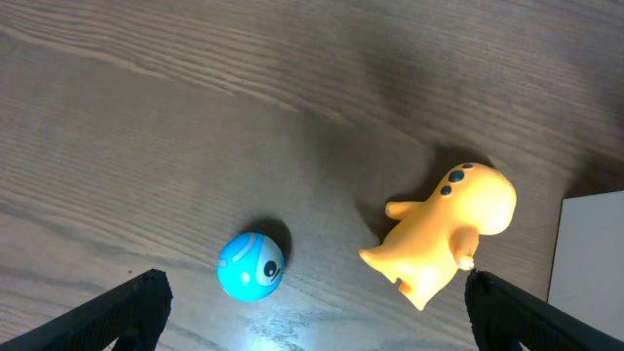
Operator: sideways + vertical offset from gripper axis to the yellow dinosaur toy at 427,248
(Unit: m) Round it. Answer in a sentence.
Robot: To center the yellow dinosaur toy at 427,248 on the tool axis, the gripper moves 0.09m to the right and 0.09m down.
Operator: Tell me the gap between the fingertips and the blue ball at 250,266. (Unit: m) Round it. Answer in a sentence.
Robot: The separation between the fingertips and the blue ball at 250,266 measures 0.18m.
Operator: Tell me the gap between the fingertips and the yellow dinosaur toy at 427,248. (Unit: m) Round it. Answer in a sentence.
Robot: The separation between the fingertips and the yellow dinosaur toy at 427,248 measures 0.19m.
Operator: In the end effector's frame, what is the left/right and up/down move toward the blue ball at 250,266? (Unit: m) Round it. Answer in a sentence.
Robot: The alignment correction needed for the blue ball at 250,266 in the gripper's frame is 0.05m to the left and 0.11m down.
